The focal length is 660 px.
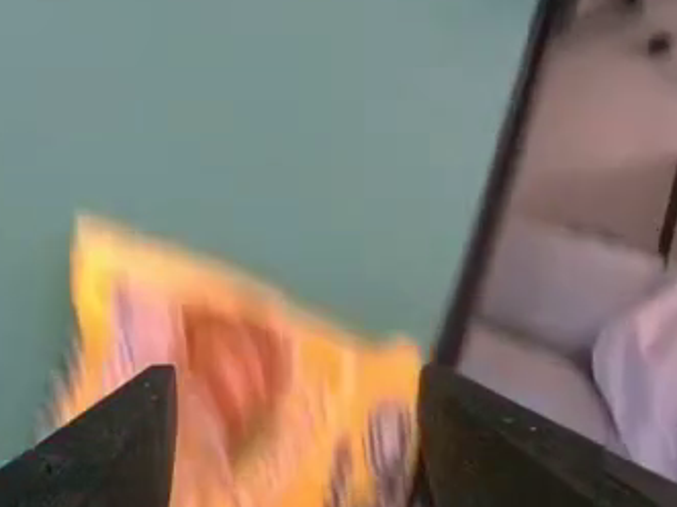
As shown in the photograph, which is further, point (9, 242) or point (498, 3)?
point (498, 3)

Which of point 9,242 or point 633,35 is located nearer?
point 9,242

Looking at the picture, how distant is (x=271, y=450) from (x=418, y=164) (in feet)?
0.421

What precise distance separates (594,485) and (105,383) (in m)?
0.120

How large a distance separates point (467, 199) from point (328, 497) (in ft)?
0.450

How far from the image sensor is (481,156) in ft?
0.922

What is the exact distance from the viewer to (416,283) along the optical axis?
25.7 cm

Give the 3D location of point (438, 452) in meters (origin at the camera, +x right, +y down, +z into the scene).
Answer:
(0.014, 0.029, 0.098)

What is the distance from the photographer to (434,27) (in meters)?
0.265

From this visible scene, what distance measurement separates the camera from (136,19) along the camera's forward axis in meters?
0.185

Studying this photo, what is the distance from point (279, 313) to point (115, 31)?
0.305 feet

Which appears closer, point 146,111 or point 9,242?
point 9,242

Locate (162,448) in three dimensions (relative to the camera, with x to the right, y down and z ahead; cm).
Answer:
(-2.5, 2.7, 8.9)

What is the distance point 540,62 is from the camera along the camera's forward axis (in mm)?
306

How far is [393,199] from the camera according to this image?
25.0 cm

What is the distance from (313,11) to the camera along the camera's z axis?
0.227 metres

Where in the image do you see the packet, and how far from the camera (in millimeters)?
[234, 413], 171 millimeters

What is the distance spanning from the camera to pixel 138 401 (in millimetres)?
86
